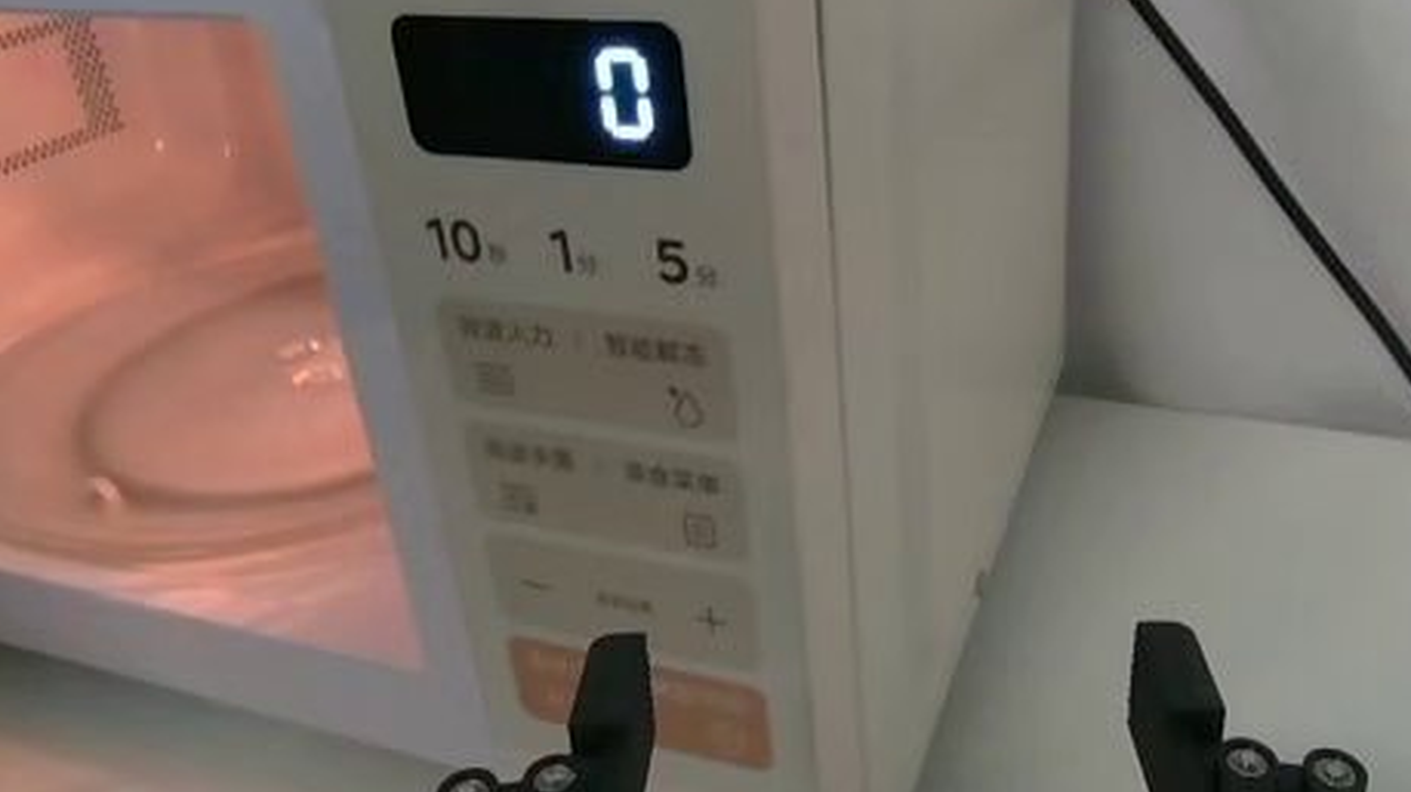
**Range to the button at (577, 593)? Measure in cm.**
Maybe 24 centimetres.

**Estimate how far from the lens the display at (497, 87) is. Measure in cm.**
I'd say 20 centimetres.

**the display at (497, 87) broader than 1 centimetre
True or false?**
true

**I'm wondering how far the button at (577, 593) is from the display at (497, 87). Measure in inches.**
That's roughly 4 inches.

